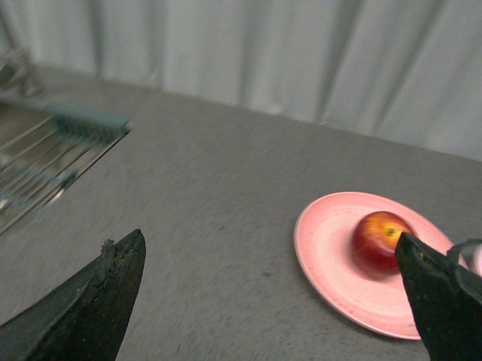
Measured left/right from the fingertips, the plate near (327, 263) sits 0.107 meters right.
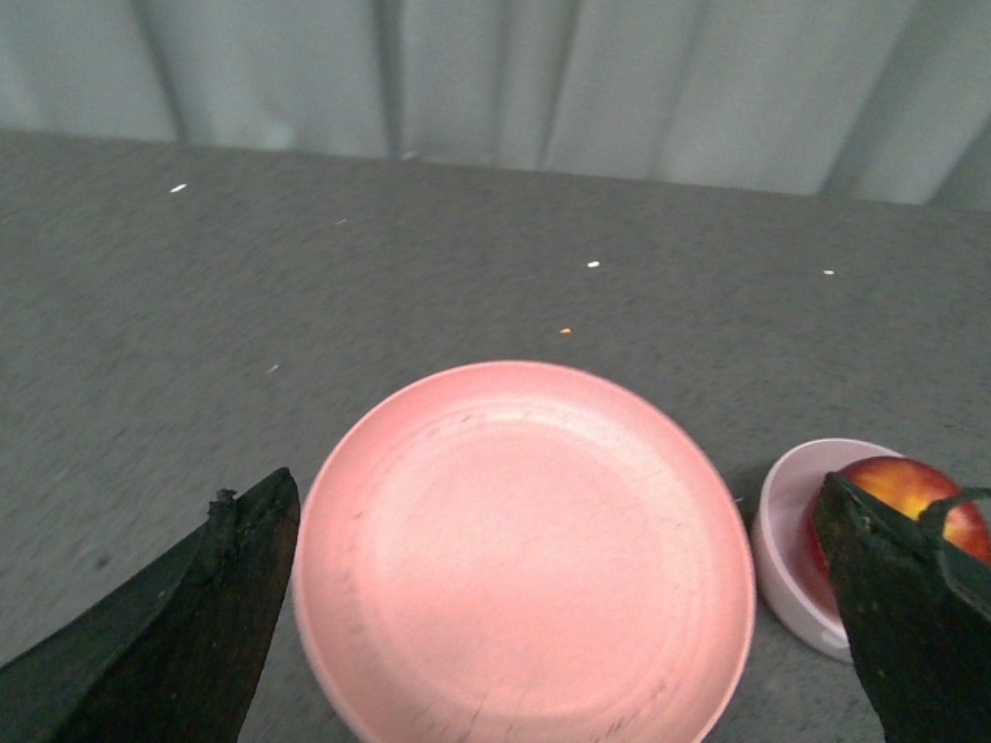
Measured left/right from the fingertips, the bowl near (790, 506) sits 0.154 meters right.
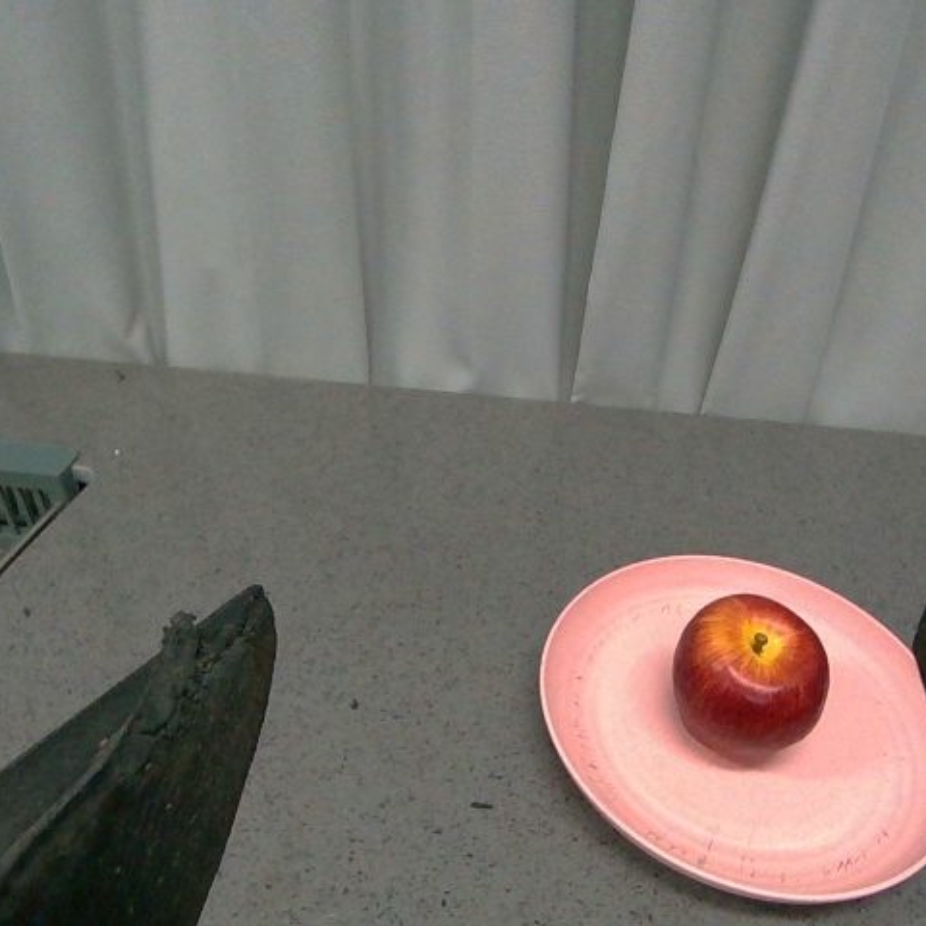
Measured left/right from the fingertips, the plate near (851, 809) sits 0.162 meters right.
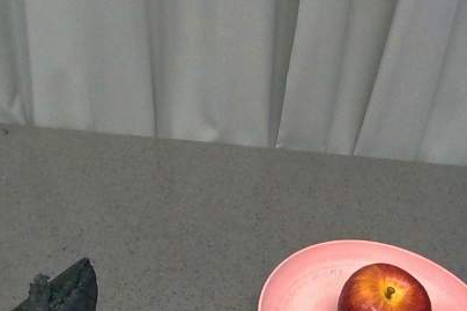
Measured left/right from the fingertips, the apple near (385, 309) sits 0.109 meters right.
